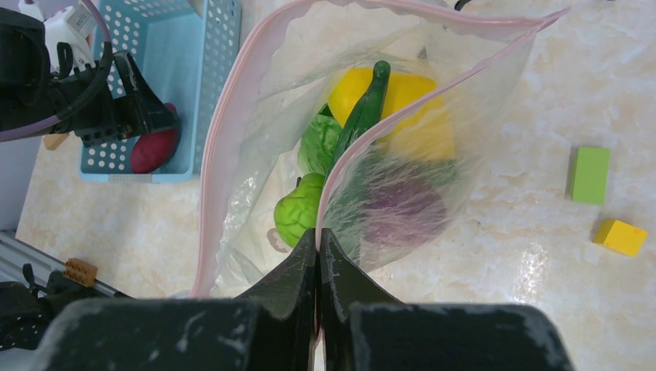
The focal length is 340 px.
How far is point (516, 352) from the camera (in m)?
0.030
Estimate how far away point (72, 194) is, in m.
0.597
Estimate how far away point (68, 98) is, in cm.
33.5
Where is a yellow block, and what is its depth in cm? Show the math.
Position in the image: (623, 237)
Endpoints: (615, 250), (626, 223)
Size in pixels = √((626 − 615)² + (250 − 223)²) = 29 px
True size ≈ 2.6 cm
Depth = focal length × true size / size in pixels = 340 × 2.6 / 29 = 30.5 cm
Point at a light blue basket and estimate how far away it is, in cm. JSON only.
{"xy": [183, 46], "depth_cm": 53.4}
